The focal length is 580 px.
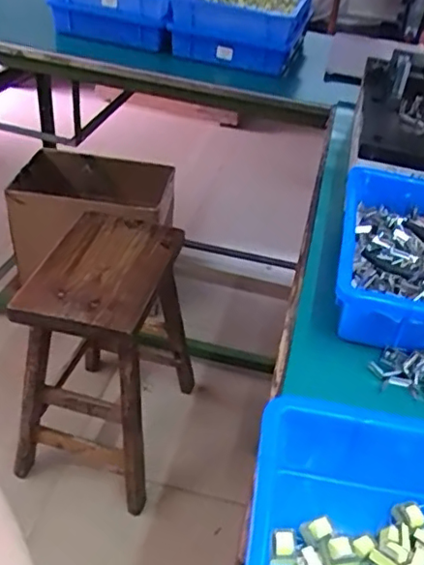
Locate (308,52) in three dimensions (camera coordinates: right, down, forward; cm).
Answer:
(20.9, -49.8, 124.4)

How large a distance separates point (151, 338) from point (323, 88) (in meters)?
0.634

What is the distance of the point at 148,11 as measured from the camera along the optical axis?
1064 millimetres

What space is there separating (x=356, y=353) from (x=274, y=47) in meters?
0.752

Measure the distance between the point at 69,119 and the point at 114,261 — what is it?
75.7 cm

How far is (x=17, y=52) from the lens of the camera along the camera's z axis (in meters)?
1.056

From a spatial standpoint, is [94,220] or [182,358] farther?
[182,358]

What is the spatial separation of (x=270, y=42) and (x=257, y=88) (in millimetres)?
89

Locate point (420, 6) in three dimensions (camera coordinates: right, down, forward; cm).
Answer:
(23.9, -31.7, 65.2)

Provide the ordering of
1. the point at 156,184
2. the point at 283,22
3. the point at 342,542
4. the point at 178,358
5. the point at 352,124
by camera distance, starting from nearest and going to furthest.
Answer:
the point at 342,542 < the point at 352,124 < the point at 283,22 < the point at 178,358 < the point at 156,184

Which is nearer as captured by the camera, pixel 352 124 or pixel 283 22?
pixel 352 124

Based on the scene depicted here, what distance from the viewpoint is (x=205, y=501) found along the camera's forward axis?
116.9cm

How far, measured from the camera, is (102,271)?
1.013 meters

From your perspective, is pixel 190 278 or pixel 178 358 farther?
pixel 190 278

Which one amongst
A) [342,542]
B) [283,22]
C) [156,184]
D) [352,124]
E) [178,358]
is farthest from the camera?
[156,184]

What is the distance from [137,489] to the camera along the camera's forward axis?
1.104 meters

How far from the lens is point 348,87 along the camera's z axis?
3.278 feet

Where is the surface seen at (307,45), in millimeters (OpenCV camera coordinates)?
(210, -521, 1265)

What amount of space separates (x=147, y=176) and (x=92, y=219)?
48.4cm

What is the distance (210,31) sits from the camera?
3.469 ft

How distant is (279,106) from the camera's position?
1006 mm

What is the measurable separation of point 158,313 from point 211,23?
577 mm

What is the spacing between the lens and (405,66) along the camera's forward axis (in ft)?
2.364
